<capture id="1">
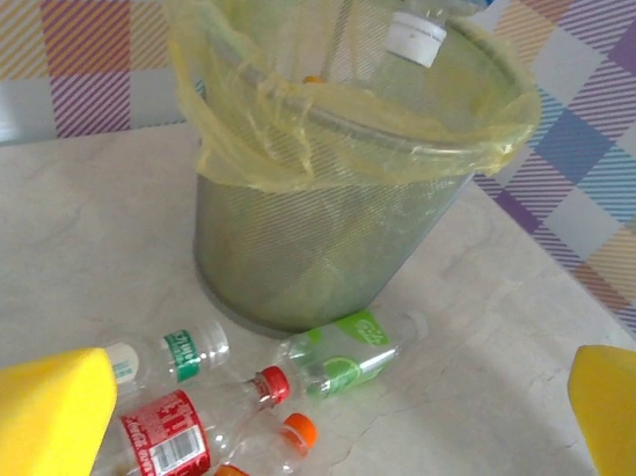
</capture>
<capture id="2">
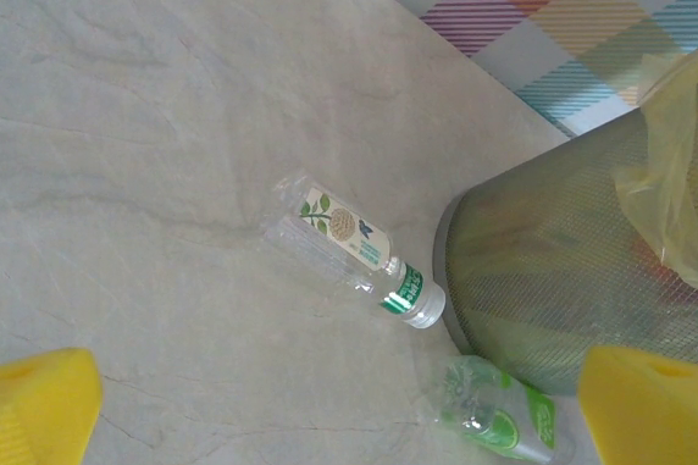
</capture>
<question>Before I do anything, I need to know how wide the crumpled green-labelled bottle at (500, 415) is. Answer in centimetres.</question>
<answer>6.0 cm</answer>
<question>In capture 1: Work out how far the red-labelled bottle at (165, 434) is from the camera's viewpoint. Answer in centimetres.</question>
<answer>30.9 cm</answer>
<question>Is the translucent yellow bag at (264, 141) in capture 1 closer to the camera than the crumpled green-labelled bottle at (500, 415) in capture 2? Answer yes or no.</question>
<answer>yes</answer>
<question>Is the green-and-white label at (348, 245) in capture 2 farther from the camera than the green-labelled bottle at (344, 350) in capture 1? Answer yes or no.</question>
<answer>no</answer>
